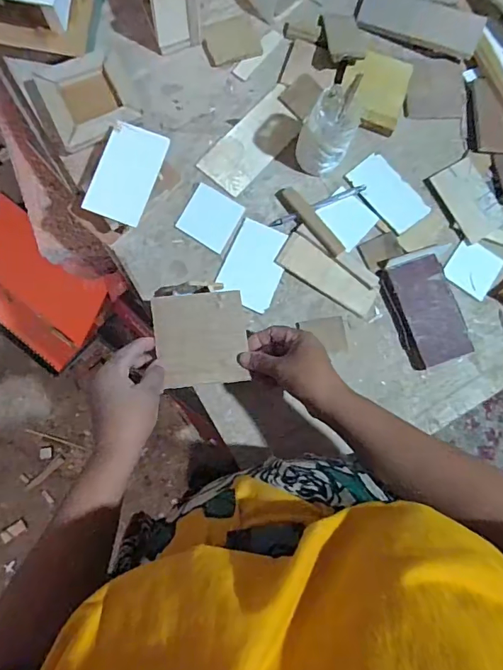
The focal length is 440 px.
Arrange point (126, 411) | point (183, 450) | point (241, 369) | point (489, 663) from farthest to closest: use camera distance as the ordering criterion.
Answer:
point (183, 450) > point (241, 369) > point (126, 411) > point (489, 663)

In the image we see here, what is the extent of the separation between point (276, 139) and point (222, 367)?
0.324 meters

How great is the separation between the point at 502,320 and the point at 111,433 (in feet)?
1.682

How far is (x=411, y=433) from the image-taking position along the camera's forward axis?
0.417 metres

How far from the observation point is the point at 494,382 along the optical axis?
58.4 cm

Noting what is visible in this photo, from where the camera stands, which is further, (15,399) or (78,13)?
(15,399)

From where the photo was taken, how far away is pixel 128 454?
0.418 meters

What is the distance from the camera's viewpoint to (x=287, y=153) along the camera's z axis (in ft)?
1.973

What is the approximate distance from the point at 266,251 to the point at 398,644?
45.9 centimetres

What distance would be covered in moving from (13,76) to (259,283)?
16.51 inches

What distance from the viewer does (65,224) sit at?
2.163 ft

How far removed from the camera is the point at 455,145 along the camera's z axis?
0.621m

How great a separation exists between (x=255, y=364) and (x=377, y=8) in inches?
21.90

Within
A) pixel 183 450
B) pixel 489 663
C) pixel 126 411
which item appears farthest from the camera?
pixel 183 450

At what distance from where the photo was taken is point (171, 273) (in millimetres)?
573

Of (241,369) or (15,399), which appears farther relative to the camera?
(15,399)

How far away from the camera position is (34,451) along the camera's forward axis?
4.094 ft

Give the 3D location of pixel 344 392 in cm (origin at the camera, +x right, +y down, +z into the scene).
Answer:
(9.4, 5.8, 45.0)

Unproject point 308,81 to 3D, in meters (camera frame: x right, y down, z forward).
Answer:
(0.077, -0.342, 0.598)

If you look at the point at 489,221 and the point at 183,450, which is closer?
the point at 489,221

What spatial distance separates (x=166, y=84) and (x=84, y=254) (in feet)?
0.894

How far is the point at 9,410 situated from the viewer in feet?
4.076

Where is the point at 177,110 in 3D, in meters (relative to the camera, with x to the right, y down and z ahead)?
(-0.100, -0.303, 0.600)
